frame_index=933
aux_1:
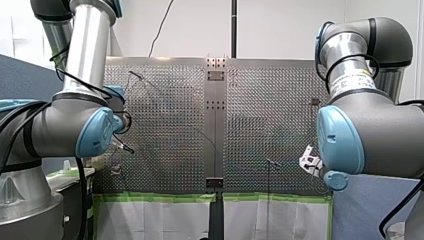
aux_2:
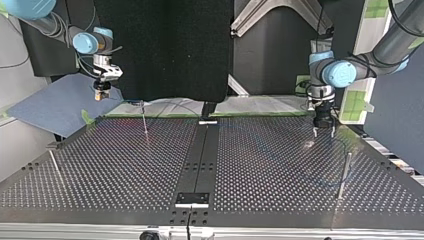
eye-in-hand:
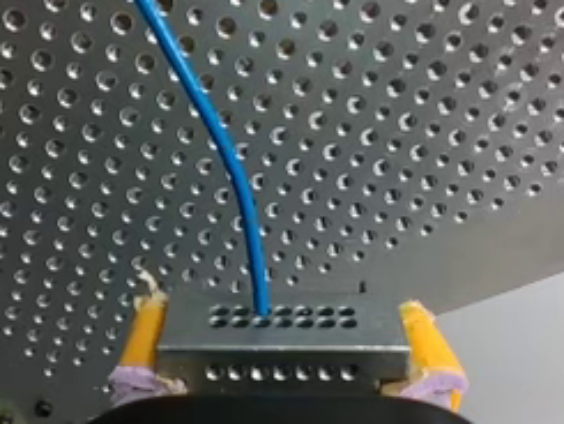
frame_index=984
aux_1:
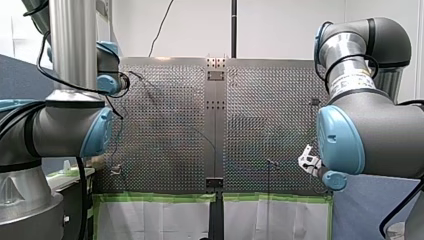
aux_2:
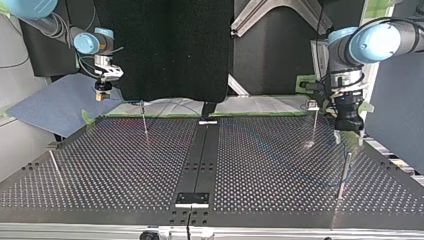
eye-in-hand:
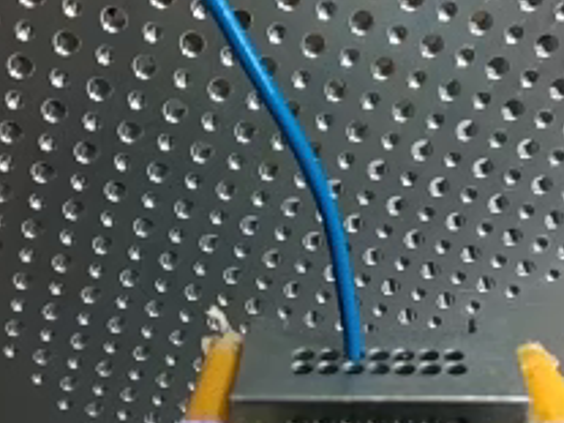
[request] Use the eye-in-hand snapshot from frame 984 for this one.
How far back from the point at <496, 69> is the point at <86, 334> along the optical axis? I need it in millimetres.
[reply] about 67 mm
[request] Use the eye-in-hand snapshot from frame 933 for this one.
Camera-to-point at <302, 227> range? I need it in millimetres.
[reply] about 373 mm
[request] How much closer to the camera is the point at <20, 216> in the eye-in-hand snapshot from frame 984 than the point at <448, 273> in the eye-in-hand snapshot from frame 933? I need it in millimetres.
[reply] 53 mm
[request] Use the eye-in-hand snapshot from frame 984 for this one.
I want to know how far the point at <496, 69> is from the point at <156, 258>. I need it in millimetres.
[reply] about 164 mm
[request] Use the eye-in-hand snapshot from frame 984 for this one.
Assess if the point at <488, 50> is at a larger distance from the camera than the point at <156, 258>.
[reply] no
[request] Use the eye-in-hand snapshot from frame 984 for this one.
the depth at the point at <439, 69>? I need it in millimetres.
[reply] about 316 mm
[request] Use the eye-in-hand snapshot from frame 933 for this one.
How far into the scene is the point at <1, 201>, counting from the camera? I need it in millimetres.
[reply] about 344 mm
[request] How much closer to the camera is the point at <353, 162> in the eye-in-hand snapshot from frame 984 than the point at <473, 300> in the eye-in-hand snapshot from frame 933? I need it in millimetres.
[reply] 81 mm
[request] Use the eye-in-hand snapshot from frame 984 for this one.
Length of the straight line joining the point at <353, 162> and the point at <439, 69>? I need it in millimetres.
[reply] about 52 mm
